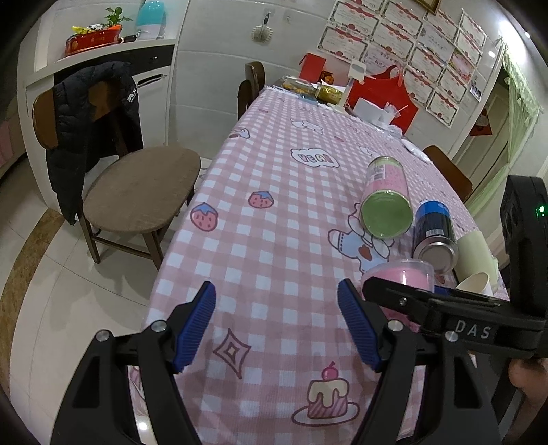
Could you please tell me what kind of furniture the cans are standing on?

A cloth-covered table

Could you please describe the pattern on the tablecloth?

It has a pink and white checked pattern with cartoon-like pictures such as strawberries and a cupcake.

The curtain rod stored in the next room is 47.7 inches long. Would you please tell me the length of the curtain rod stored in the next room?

47.7 inches

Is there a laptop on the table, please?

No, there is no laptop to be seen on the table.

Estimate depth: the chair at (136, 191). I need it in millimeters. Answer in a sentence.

The chair at (136, 191) lies at roughly 555mm from the camera.

